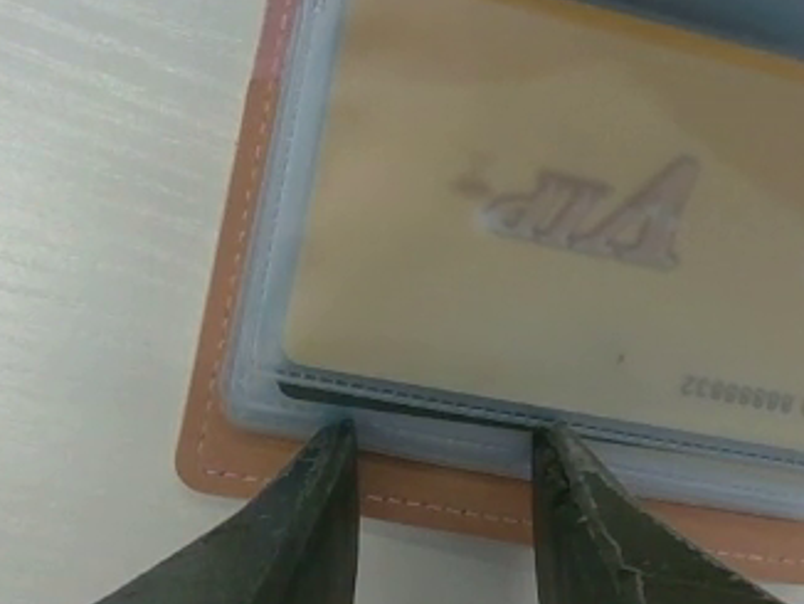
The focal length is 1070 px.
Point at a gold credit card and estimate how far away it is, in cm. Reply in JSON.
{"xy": [615, 210], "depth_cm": 14.5}
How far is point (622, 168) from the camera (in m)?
0.145
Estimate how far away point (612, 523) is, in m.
0.104
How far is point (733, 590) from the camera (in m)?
0.088
